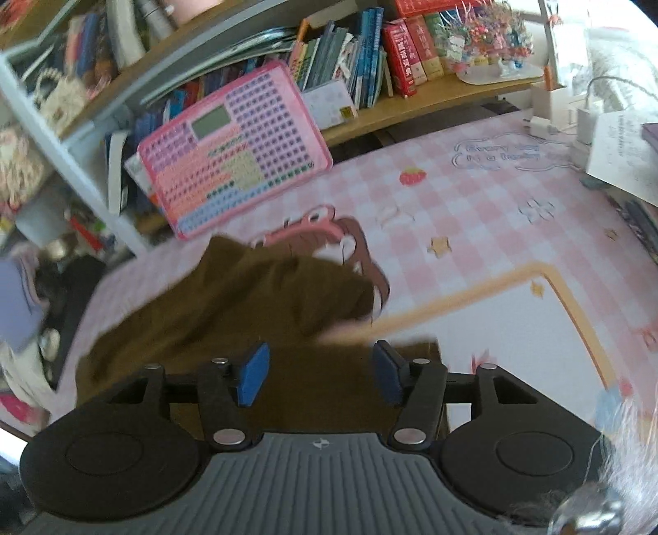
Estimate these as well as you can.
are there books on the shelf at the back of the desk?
yes, there are
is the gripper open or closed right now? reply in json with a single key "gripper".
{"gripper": "open"}
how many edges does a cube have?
twelve edges
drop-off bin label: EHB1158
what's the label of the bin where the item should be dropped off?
the drop-off bin is labelled EHB1158.
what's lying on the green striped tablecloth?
the tablecloth is actually pink and white checked, and a brown cloth is lying on it.
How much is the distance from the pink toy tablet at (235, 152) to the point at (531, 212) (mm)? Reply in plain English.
Somewhere around 446 mm.
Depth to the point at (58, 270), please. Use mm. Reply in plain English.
It's 635 mm away.
